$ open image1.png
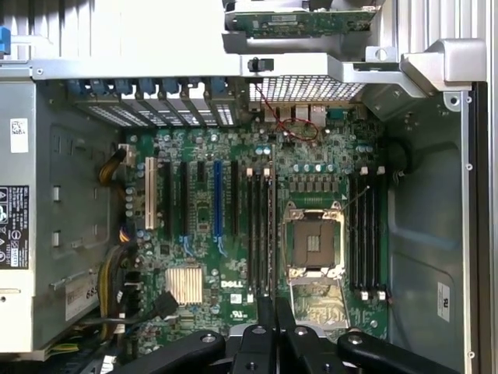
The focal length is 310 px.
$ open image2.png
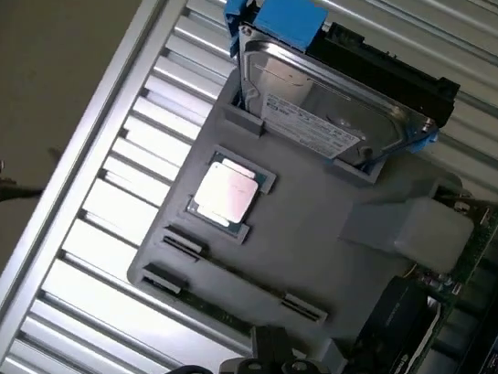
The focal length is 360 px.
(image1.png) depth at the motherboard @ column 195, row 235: 14.9 inches
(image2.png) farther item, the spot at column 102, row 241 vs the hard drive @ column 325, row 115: the spot at column 102, row 241
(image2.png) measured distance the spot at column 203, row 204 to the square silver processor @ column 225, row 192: 0.8 inches
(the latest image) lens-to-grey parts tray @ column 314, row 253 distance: 11.8 inches
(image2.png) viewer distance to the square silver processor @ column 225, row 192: 11.4 inches
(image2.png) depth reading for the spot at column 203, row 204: 11.3 inches
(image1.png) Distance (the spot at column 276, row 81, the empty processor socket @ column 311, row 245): 7.8 inches
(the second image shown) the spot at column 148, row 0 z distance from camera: 12.6 inches
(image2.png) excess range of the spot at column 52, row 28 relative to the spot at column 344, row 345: 37.0 inches
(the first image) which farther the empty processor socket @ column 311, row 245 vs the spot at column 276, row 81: the empty processor socket @ column 311, row 245
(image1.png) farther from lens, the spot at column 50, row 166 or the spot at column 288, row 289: the spot at column 288, row 289
